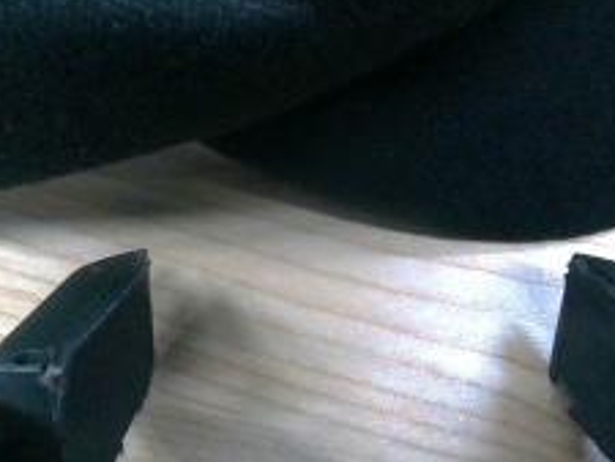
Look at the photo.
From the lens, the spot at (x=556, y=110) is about 0.119 m away.
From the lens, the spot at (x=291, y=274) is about 0.126 m away.
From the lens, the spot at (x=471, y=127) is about 0.119 m away.
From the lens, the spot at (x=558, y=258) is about 0.128 m away.
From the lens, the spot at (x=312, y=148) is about 0.122 m away.
